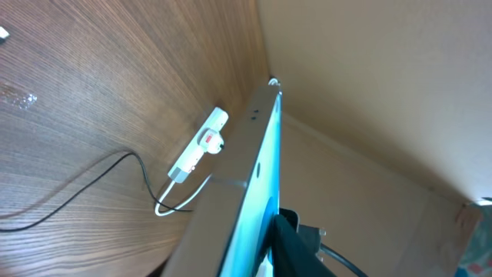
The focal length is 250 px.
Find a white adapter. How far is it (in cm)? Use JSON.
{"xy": [207, 141], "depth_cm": 56.8}
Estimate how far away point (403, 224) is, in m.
0.83
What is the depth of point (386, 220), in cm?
84.7
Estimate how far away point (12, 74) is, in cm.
23.9
